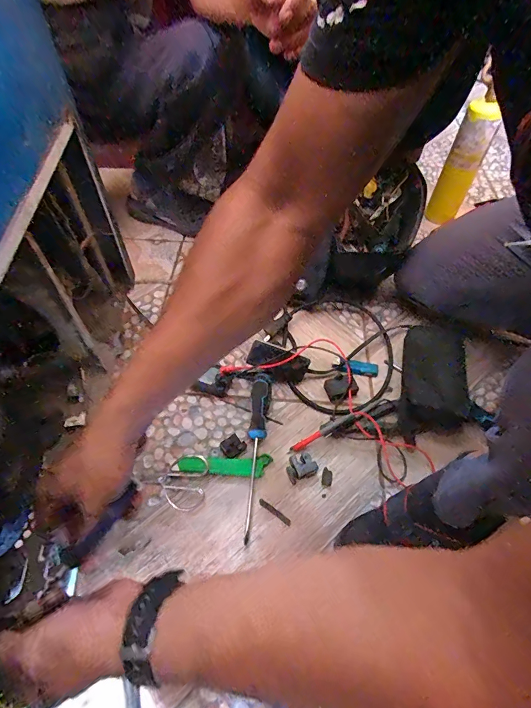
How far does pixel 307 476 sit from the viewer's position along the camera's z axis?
55.3cm

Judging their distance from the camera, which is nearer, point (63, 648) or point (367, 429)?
point (63, 648)

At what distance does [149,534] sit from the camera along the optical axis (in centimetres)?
50.5

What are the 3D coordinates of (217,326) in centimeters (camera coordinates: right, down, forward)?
(-4.2, -2.5, 32.9)

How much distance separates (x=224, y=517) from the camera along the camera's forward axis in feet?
1.72

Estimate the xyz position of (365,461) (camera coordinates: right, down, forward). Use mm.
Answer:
(154, 165, 575)

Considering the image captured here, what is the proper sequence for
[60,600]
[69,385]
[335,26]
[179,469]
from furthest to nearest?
1. [179,469]
2. [69,385]
3. [60,600]
4. [335,26]

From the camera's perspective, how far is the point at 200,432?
59.7 centimetres

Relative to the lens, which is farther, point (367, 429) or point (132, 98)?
point (132, 98)

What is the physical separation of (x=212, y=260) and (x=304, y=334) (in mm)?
430

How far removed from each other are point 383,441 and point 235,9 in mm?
765

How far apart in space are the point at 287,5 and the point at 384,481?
58.5 cm

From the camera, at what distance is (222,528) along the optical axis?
51.6 cm

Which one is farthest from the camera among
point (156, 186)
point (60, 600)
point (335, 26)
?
point (156, 186)

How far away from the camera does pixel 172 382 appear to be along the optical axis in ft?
1.10

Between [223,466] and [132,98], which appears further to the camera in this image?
[132,98]

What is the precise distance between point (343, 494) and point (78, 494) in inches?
14.35

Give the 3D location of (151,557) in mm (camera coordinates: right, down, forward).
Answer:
(-149, 266, 489)

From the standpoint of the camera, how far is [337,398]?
618mm

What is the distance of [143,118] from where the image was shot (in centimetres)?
73.1

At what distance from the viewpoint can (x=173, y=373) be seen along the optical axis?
0.33 meters

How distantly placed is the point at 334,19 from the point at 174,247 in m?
0.68

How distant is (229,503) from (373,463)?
227mm
